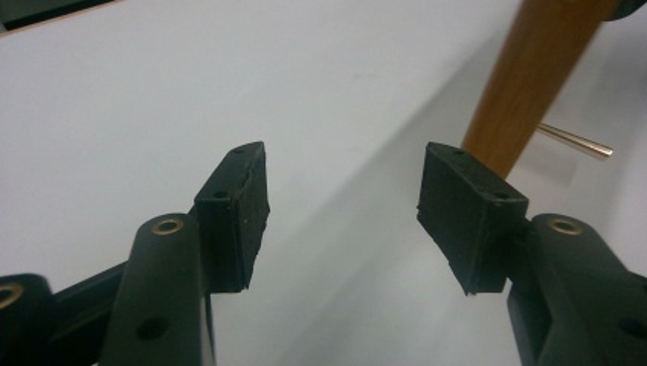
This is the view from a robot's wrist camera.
The camera's distance to the spot at [420, 54] is greater than its distance to the spot at [571, 221] by 22cm.
The distance between the lens and the spot at [605, 84] is 27cm.
The spot at [101, 102] is at a depth of 23cm.
Measured in 3D, the distance from the spot at [101, 102] to the spot at [571, 221] is 27cm.
